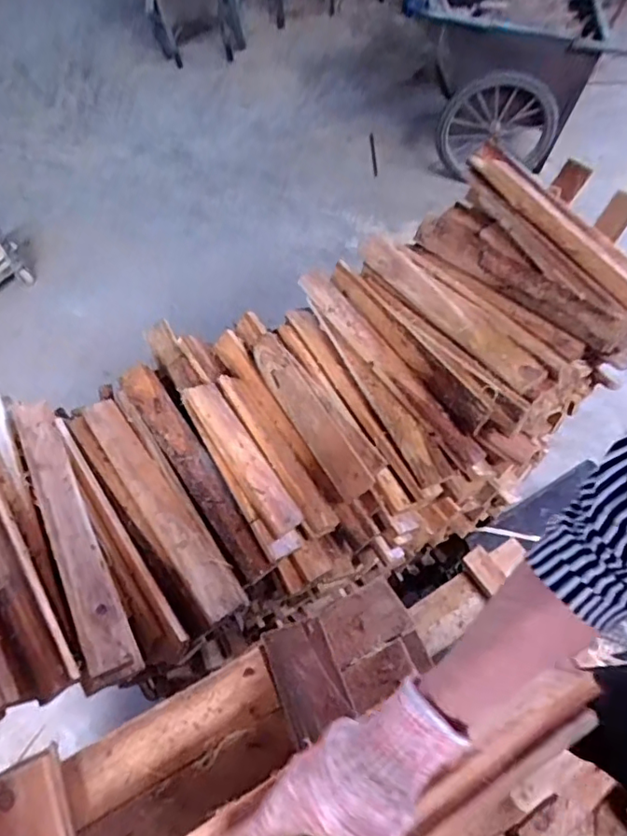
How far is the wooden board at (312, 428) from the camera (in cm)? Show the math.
Opposite edges: (258, 339), (363, 494)
Real span ≈ 35.6 cm
Apparent span = √((363 - 258)² + (494 - 339)²) = 187 px
Focal length ≈ 560 px
Depth = focal length · real span / apparent span = 560 · 35.6 / 187 = 106.6 cm
